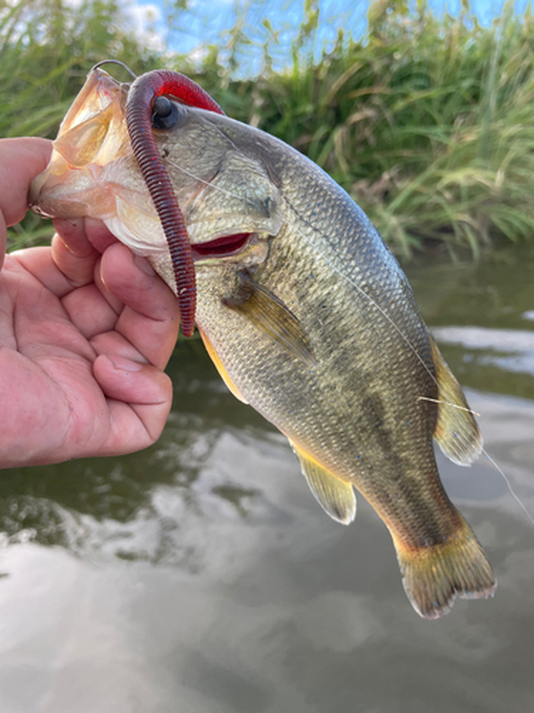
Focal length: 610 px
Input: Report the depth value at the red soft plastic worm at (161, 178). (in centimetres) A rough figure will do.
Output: 24 centimetres.
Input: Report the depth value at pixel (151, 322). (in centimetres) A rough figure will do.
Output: 32 centimetres.
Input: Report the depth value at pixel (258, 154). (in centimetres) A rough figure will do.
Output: 28 centimetres.
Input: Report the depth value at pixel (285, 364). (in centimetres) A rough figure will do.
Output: 30 centimetres.
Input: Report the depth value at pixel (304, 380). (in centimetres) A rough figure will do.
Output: 30 centimetres.
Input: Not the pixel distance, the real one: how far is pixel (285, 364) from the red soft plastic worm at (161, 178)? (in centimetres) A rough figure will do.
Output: 11 centimetres.
